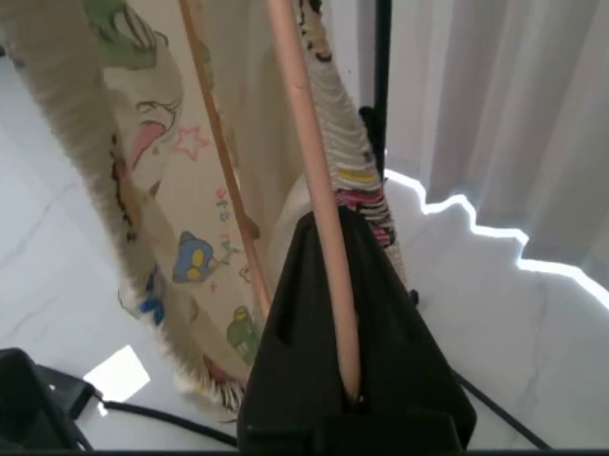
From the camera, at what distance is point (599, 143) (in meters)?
0.895

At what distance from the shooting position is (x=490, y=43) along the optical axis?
967 millimetres

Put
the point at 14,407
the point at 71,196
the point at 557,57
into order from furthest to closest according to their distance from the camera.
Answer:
the point at 71,196 > the point at 557,57 > the point at 14,407

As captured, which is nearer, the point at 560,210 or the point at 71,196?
the point at 560,210

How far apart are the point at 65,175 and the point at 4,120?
706mm

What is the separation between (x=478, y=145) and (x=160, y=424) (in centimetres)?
114.1

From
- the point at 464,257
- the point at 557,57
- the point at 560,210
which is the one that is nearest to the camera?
the point at 557,57

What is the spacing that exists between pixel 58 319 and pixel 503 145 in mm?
1405

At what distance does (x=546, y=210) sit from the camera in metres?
1.070

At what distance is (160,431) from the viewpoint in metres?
1.033

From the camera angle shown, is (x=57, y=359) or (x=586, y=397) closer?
(x=586, y=397)

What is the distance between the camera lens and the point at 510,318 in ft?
3.777

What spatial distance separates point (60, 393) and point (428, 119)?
4.136 feet

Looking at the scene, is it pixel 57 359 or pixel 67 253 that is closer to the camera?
pixel 57 359

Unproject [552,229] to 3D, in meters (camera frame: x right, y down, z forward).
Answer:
(0.662, 0.005, 1.100)

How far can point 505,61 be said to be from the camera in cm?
95.3

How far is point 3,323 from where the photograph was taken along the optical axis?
129.1 centimetres

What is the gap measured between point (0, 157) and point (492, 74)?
81.15 inches

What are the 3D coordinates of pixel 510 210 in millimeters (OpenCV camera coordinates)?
(603, -50, 1204)

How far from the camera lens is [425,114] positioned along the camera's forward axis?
1172 millimetres

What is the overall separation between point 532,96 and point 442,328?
64.2cm

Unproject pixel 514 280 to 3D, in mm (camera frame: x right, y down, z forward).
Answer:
(619, 155, 1213)

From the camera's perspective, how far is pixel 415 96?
3.800 feet
